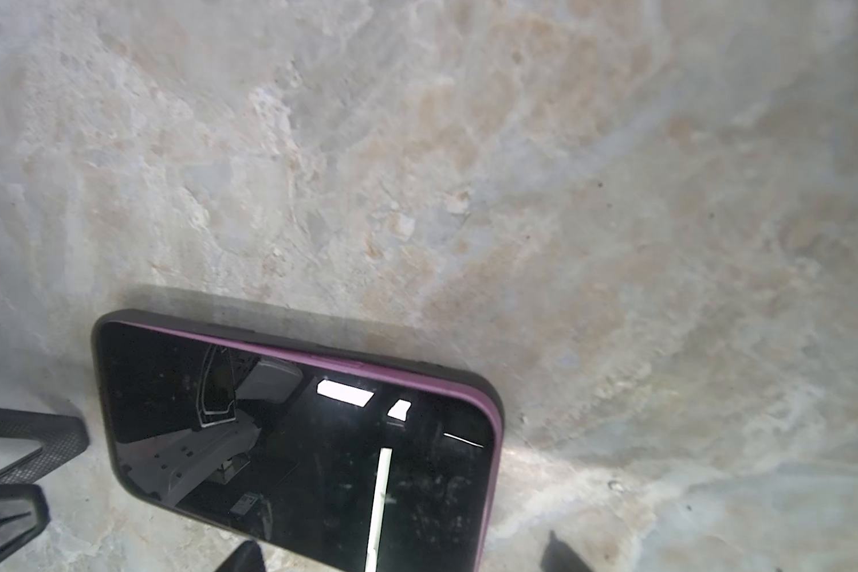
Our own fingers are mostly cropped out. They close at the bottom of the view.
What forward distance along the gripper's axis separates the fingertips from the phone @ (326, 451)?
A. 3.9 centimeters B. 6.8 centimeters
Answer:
A. 3.9 centimeters
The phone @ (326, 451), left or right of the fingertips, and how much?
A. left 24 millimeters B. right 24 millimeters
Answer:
A. left 24 millimeters
